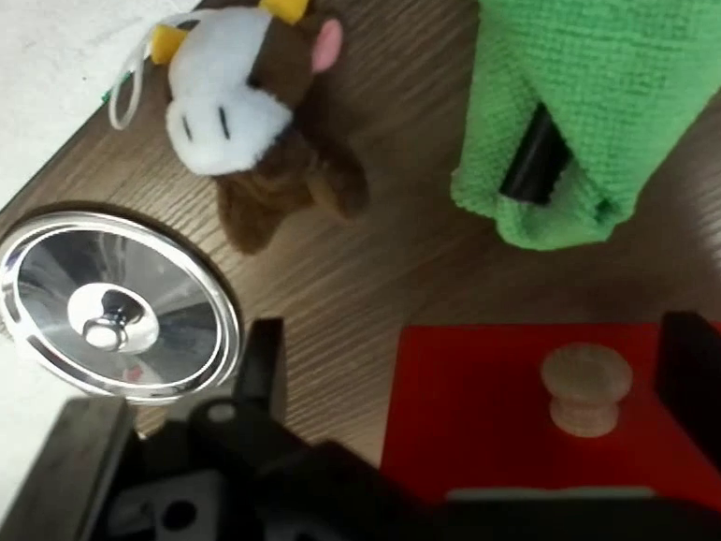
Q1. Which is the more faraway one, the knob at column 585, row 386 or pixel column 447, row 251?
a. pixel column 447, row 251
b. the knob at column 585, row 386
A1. a

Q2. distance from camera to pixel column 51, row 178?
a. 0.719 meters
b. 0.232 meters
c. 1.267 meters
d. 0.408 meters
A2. b

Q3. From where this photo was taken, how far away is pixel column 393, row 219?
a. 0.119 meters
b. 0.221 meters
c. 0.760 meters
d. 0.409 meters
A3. b

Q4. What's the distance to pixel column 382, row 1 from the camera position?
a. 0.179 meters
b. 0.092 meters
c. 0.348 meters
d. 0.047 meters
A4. a

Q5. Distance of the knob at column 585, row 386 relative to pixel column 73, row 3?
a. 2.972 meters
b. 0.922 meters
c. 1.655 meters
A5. b

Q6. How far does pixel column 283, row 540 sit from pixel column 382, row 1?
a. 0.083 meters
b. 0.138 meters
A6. b

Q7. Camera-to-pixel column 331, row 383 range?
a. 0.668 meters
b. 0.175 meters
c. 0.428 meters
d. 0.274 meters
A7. d

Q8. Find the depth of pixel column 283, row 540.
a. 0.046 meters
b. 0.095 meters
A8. b

